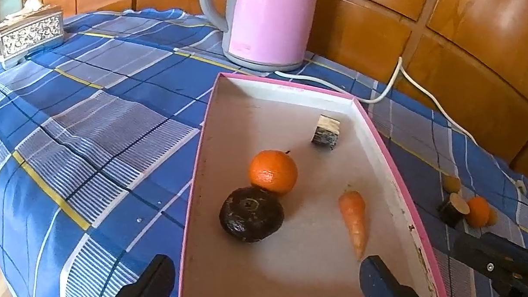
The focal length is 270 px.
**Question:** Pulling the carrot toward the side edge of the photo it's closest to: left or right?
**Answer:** right

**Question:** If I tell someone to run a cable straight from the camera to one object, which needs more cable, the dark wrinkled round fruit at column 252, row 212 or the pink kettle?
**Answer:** the pink kettle

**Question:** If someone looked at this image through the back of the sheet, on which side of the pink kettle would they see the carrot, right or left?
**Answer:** left

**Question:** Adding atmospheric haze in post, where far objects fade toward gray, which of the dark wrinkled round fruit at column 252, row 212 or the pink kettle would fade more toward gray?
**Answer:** the pink kettle

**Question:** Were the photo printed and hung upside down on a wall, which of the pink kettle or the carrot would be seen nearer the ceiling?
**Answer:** the carrot

